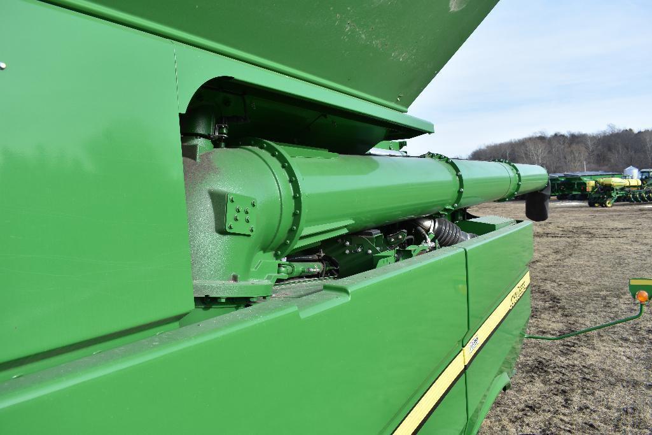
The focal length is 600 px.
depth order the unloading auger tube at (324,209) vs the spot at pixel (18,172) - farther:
unloading auger tube at (324,209)
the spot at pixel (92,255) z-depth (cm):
257.8
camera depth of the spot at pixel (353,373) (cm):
326.6
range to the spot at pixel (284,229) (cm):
390.3
